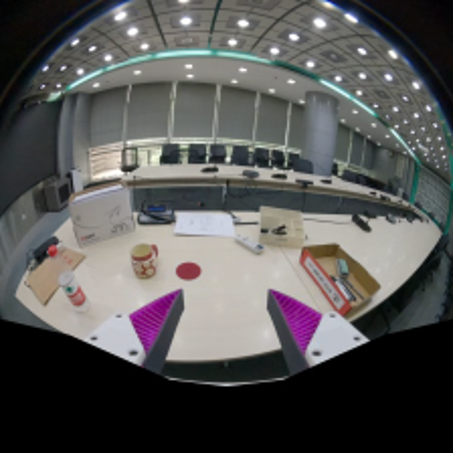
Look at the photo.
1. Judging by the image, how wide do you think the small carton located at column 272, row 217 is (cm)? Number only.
21.2
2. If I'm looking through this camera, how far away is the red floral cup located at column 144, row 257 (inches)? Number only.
20.0
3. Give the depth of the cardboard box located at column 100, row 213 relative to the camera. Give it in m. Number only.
0.631
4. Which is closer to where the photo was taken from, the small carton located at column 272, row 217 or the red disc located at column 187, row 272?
red disc
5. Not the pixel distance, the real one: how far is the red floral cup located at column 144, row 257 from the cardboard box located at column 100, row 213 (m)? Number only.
0.362
